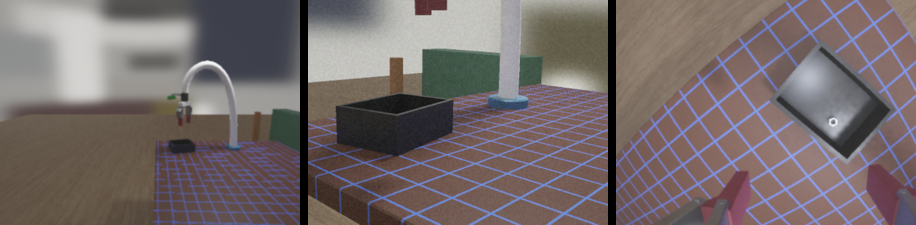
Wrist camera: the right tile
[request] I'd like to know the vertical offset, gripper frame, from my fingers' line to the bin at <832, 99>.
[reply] Up by 0.049 m.
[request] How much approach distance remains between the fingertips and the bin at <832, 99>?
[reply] 0.179 m.
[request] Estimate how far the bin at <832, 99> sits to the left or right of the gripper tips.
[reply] Right by 0.049 m.
